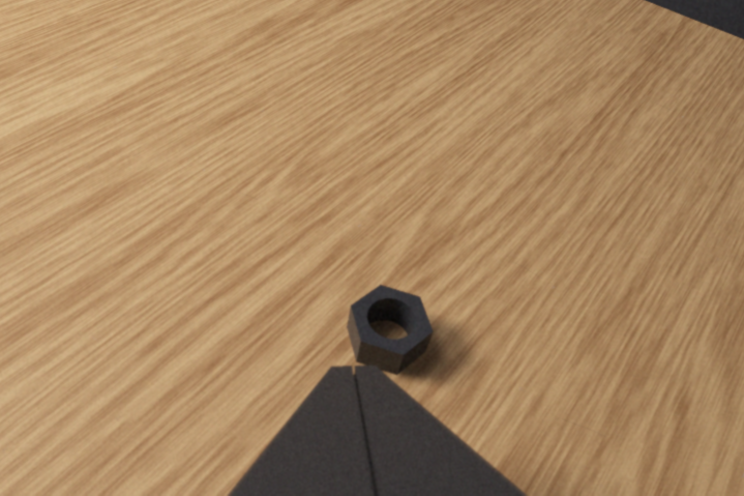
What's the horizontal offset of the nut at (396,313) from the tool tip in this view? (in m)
Right 0.020 metres.
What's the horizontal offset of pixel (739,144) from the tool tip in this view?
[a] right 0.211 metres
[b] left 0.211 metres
a
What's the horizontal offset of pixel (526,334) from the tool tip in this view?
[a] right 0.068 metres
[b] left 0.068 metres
a
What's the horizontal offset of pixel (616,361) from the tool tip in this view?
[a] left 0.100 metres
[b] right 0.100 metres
b
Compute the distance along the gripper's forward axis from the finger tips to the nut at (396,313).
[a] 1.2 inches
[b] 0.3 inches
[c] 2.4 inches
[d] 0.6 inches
c
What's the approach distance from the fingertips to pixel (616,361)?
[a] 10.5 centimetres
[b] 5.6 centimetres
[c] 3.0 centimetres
b
